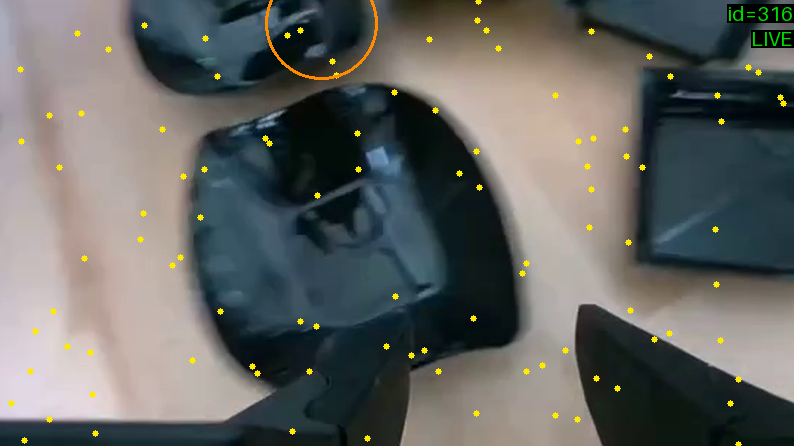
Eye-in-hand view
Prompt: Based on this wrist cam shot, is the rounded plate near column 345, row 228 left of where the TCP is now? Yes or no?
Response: Yes.

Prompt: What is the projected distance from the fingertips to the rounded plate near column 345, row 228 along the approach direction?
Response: Approx. 2.8 cm.

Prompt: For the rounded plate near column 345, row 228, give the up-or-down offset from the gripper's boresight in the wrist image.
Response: Up 1.4 cm.

